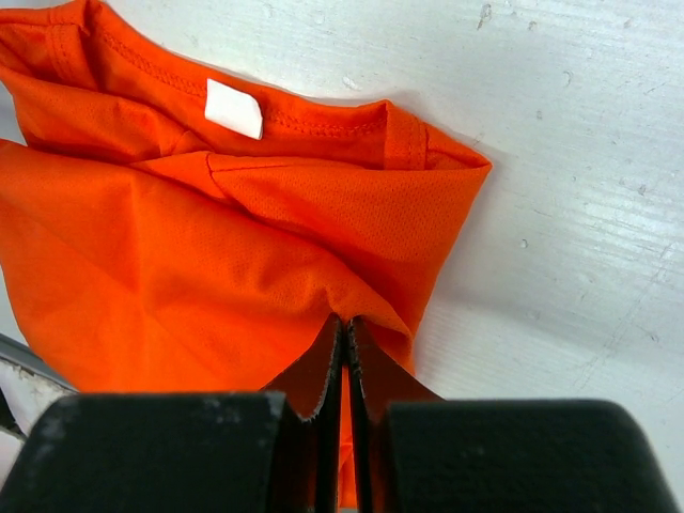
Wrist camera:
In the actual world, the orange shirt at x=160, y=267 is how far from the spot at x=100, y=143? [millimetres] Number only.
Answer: 61
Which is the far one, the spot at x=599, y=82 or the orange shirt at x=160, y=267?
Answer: orange shirt at x=160, y=267
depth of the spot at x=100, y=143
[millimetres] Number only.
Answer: 176
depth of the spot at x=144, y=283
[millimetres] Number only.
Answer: 178
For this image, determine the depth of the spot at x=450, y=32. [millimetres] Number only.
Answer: 134
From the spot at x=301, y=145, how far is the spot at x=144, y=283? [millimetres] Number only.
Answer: 89
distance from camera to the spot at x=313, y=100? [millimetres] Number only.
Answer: 160
